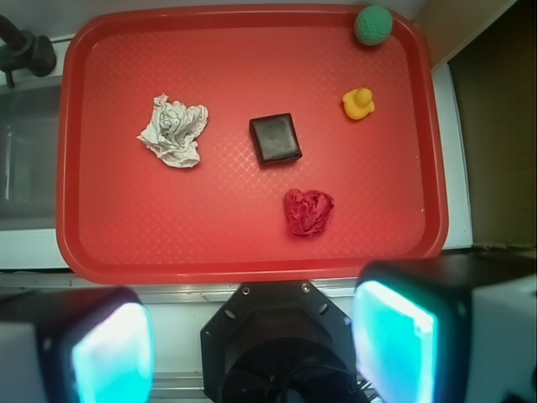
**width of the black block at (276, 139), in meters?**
0.04 meters.

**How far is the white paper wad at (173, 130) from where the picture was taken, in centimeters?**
26 centimeters.

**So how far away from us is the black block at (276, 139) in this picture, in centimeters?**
27 centimeters.

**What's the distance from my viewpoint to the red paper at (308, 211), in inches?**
10 inches.

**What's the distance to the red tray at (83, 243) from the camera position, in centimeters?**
27 centimeters.

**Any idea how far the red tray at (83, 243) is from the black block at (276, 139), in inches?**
9 inches.

